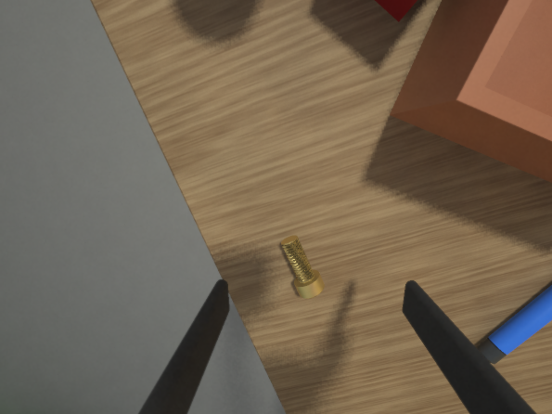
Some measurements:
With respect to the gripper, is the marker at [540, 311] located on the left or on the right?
Right.
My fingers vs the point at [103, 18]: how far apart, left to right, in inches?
4.4 inches left.
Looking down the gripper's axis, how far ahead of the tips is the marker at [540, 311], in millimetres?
About 48 millimetres.
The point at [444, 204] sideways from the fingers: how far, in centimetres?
8.6 centimetres right.
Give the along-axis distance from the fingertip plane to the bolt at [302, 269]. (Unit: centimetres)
About 4.9 centimetres.
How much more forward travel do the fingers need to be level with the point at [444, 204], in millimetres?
About 58 millimetres.
